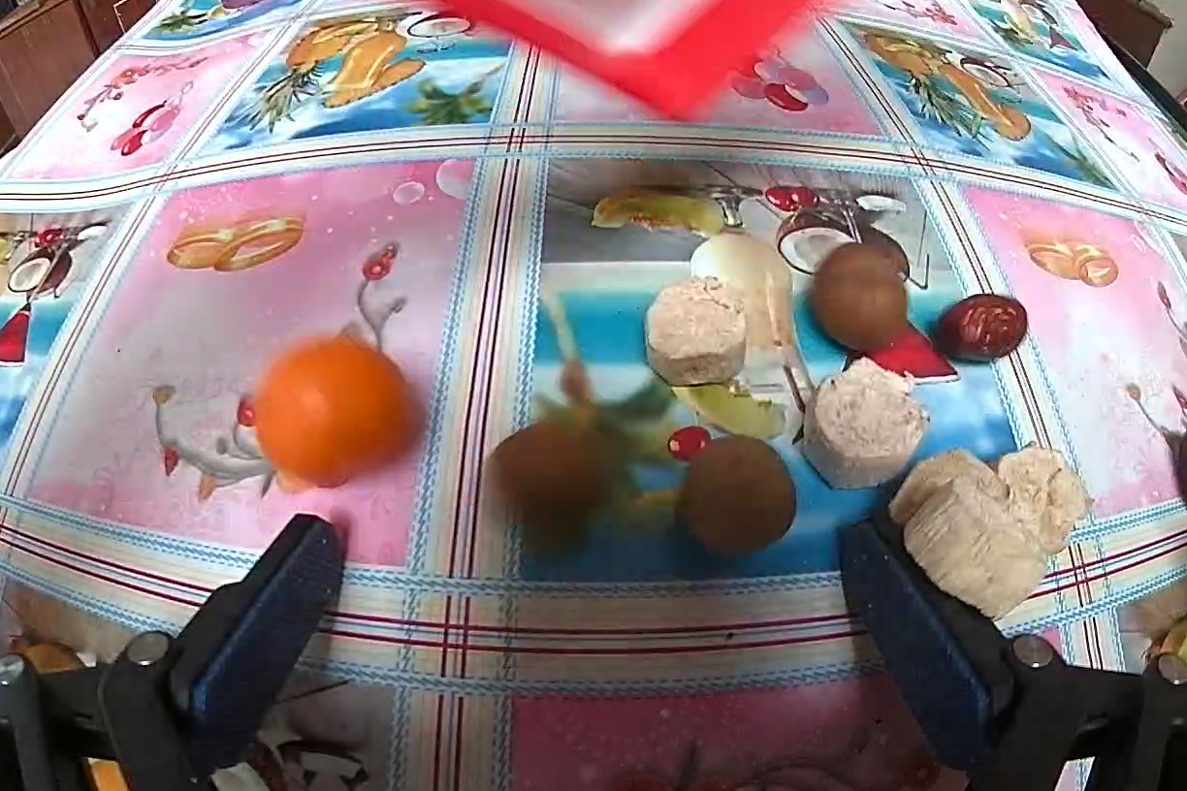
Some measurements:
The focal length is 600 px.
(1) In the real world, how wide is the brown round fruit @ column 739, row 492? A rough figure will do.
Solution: 22 mm.
